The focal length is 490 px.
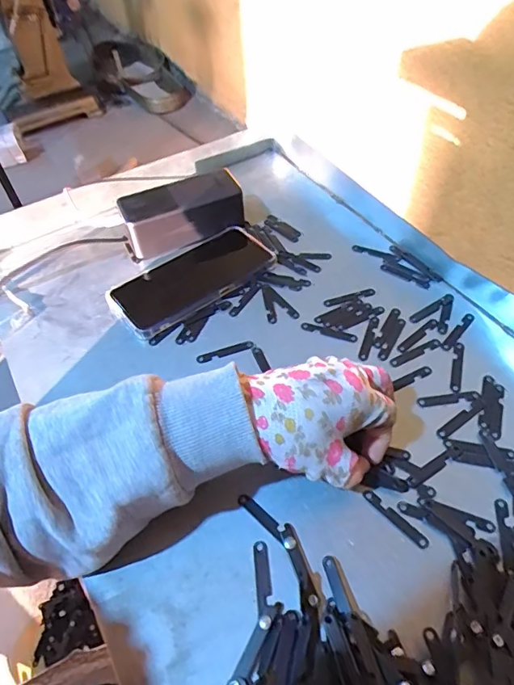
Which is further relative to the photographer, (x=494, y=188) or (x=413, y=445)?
(x=494, y=188)

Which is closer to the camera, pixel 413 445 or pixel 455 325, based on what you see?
pixel 413 445

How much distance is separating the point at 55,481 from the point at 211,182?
1.187 ft

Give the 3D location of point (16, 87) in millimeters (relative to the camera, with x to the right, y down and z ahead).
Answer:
(-1099, -1166, 2219)

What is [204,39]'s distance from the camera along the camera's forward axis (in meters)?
2.064

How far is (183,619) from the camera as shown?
0.996ft

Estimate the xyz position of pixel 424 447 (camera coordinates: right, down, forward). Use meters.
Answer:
(0.127, 0.080, 0.368)

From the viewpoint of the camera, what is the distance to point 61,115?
2.170m

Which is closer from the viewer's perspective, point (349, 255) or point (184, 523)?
point (184, 523)

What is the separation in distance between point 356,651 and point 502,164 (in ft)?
3.843

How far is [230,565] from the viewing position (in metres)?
0.323

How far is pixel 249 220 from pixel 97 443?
1.137 feet

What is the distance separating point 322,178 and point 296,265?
142 mm

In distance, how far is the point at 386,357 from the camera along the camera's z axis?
420 millimetres

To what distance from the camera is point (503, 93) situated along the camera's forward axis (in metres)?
1.102

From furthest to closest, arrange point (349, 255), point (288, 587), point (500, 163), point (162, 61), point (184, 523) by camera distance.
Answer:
point (162, 61)
point (500, 163)
point (349, 255)
point (184, 523)
point (288, 587)

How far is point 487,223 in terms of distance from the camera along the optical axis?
132.7 cm

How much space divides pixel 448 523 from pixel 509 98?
1.104 metres

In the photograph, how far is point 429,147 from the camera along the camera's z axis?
1.335 meters

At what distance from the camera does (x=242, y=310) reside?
1.537ft

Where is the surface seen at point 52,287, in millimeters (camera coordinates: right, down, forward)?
(-212, -57, 503)

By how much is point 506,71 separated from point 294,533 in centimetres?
116.4

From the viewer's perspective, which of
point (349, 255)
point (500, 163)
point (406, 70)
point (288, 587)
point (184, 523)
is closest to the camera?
point (288, 587)
